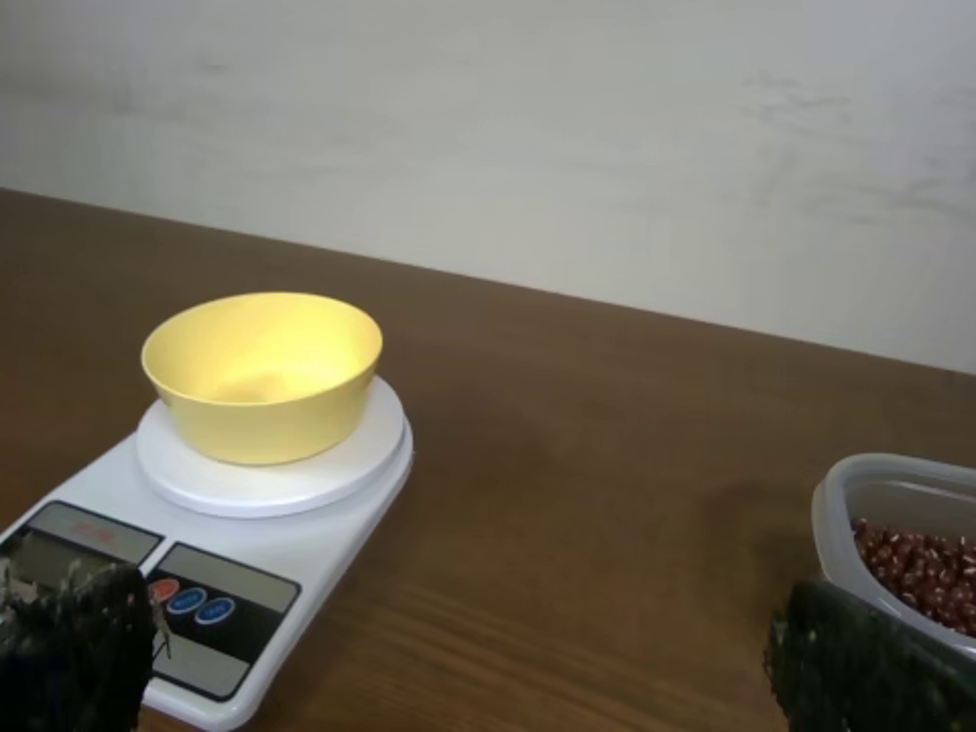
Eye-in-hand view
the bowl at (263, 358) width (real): 0.108 m
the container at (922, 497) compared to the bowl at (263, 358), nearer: the container
